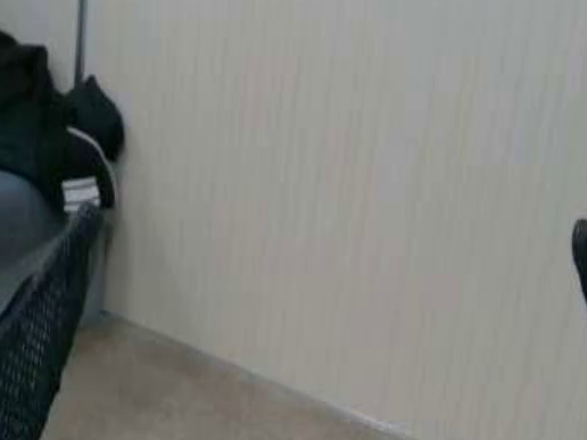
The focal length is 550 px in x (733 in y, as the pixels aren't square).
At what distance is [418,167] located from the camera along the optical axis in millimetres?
1032

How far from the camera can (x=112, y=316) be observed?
128.1 cm

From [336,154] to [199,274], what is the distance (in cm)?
36.0

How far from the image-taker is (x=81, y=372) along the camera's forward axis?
3.544 feet

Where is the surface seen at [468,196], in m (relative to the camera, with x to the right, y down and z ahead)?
(0.316, -0.031, 1.009)

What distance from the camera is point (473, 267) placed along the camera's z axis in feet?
3.342

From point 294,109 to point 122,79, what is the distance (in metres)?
0.389

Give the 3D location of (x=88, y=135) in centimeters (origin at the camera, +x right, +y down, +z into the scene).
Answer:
(-42.2, -12.9, 115.4)

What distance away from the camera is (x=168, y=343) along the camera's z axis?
1229 mm

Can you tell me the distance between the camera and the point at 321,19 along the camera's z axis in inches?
41.65

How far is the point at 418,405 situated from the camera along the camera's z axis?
1.077 metres

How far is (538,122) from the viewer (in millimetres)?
959

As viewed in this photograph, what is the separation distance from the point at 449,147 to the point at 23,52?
2.904 feet

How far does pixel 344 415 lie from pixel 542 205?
1.581 ft

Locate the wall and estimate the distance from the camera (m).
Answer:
[431, 121], 1.015 m
